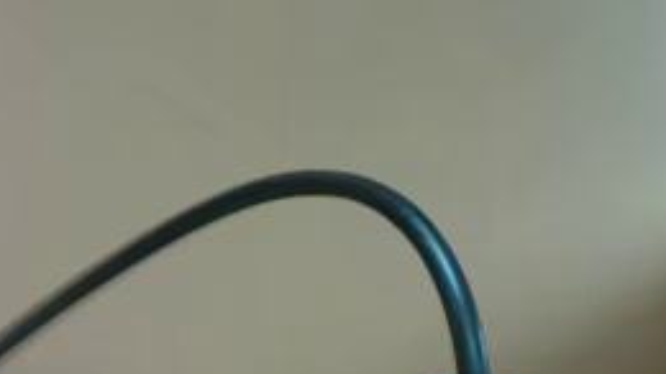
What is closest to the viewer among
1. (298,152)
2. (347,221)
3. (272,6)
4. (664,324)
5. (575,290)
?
(272,6)

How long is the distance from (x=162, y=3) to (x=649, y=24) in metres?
0.393

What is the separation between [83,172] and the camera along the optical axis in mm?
616

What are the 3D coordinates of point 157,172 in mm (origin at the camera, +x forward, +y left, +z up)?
(631, 123, 11)

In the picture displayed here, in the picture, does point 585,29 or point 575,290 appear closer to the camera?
point 585,29

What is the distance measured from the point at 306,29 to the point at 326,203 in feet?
0.515

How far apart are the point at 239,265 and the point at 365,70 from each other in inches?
7.66

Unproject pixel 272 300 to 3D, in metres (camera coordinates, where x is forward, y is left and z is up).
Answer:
(0.734, 0.047, -0.096)

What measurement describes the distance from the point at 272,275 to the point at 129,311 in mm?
113

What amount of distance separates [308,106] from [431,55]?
0.101 m

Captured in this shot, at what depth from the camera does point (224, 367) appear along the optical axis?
2.515 ft

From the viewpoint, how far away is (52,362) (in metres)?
0.710

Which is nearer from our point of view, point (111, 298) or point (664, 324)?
point (111, 298)

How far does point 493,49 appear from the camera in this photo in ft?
2.109

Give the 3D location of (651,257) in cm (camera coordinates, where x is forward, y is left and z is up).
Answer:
(84.2, -33.6, -7.5)

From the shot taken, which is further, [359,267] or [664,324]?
[664,324]

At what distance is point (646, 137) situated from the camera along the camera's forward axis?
2.439 ft

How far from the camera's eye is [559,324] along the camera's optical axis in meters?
0.862

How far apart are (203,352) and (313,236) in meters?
0.142

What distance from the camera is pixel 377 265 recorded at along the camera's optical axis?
2.442 feet

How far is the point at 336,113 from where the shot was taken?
25.25 inches

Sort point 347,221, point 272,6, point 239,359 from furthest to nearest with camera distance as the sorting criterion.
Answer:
1. point 239,359
2. point 347,221
3. point 272,6

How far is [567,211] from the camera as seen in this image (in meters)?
0.769
